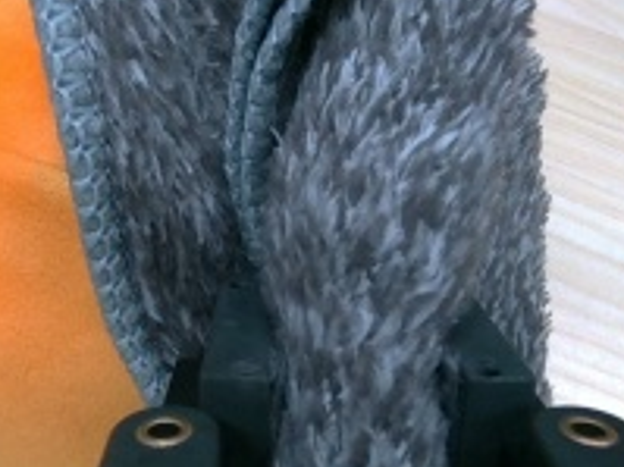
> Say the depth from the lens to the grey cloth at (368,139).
I'd say 8.0 cm.
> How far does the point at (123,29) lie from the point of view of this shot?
Roughly 9.0 cm.
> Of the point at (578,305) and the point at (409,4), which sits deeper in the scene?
It's the point at (578,305).
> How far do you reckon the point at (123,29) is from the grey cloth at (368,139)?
It comes to 3.6 cm.
